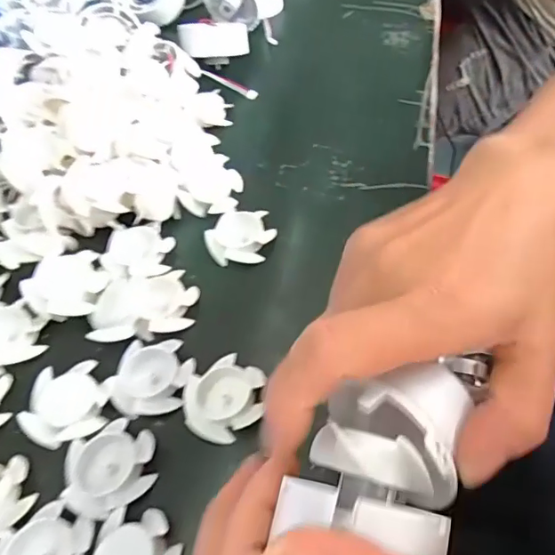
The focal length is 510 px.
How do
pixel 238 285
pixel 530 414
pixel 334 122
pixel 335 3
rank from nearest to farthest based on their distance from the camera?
1. pixel 530 414
2. pixel 238 285
3. pixel 334 122
4. pixel 335 3

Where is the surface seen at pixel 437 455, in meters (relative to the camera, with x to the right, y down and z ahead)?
(0.051, 0.055, 0.160)

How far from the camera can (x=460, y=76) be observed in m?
0.778

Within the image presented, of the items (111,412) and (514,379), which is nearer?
(514,379)

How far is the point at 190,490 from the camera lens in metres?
0.263

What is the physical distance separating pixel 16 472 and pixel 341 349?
198mm

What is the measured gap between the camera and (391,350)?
15.3cm

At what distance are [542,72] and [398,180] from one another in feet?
1.826

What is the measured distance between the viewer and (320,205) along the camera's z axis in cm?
34.8

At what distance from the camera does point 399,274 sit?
0.168 m

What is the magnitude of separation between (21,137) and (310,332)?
29.3 cm

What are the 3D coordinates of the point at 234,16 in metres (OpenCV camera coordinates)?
(-0.036, -0.237, 0.452)

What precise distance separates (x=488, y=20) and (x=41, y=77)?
2.228 feet

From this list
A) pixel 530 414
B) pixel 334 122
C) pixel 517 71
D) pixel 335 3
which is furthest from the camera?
pixel 517 71

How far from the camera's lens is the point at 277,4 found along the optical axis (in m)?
0.487

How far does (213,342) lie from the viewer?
30.3 cm

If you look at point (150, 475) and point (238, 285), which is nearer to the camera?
point (150, 475)

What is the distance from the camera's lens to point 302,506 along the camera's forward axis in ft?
0.503

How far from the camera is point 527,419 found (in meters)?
0.159

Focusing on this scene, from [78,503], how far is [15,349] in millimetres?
98

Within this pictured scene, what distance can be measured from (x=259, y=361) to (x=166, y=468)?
6.7 centimetres

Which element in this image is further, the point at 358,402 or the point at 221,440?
the point at 221,440

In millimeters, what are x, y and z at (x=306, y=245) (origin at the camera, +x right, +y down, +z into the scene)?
(21, -21, 329)
